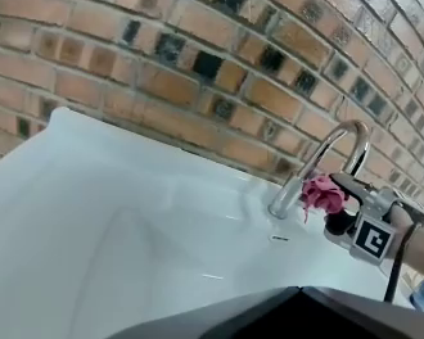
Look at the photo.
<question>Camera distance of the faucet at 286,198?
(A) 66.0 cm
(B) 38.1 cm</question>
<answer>B</answer>
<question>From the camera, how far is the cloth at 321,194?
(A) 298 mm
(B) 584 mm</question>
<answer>A</answer>
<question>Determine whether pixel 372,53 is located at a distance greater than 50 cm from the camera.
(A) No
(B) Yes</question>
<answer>A</answer>
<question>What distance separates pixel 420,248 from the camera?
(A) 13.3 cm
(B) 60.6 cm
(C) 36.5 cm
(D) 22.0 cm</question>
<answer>A</answer>
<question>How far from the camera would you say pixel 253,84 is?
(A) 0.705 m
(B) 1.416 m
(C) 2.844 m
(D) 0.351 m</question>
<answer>D</answer>
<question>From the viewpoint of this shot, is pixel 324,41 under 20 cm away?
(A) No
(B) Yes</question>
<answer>A</answer>
